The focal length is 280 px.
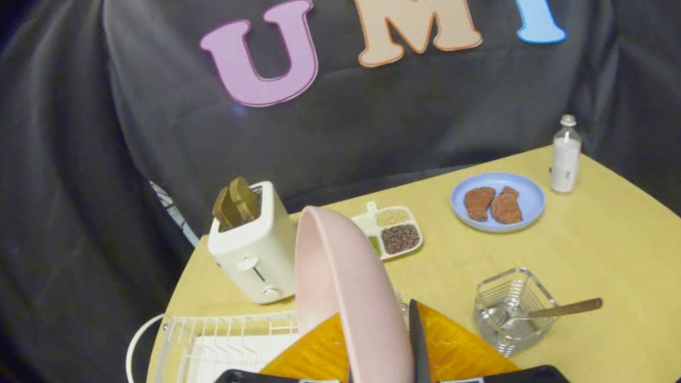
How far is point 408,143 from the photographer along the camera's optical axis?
826 mm

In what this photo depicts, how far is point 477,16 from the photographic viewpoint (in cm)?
60.6

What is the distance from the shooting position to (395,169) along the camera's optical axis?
871 mm

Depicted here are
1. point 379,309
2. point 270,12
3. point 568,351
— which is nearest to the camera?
point 379,309

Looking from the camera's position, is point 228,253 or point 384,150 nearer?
point 228,253

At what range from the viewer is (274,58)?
68.4 cm

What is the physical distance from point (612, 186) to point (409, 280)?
1.936 ft

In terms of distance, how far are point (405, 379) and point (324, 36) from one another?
2.629ft

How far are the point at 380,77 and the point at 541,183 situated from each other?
54.5 centimetres

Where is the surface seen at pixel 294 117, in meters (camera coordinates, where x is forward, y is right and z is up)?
(0.779, -0.135, 0.238)

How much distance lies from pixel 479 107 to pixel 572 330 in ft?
2.420

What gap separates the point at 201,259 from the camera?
0.725 meters

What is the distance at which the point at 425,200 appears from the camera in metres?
0.707

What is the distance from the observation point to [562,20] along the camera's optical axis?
54.1 centimetres

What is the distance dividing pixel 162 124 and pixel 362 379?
0.940 m

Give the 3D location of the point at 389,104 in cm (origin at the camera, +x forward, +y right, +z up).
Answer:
(76.4, 13.1, 28.3)

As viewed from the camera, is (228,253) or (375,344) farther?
(228,253)

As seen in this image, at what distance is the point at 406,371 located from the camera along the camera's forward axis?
0.240 ft

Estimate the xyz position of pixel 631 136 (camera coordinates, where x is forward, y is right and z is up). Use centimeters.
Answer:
(64.1, 110.1, 26.3)

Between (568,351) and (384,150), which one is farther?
(384,150)

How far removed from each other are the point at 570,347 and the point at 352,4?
37.41 inches

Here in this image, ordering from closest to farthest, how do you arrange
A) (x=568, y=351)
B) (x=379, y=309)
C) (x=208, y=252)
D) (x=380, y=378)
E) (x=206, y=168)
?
1. (x=380, y=378)
2. (x=379, y=309)
3. (x=568, y=351)
4. (x=208, y=252)
5. (x=206, y=168)

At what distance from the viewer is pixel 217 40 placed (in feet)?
2.100
